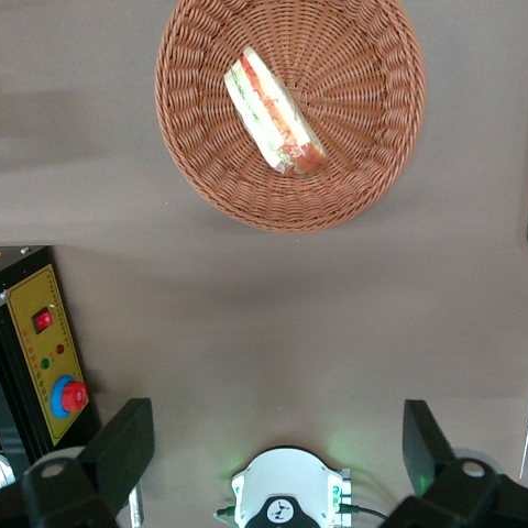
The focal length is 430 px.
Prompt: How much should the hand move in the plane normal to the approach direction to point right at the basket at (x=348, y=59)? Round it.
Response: To center the basket at (x=348, y=59) on the tool axis, the gripper moves 5cm right and 23cm up.

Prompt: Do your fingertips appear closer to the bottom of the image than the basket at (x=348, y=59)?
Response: Yes.

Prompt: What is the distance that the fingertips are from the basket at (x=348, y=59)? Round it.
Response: The basket at (x=348, y=59) lies roughly 44cm from the fingertips.

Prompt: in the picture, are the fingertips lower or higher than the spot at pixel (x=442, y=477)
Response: In the picture, the fingertips appear higher than the spot at pixel (x=442, y=477).

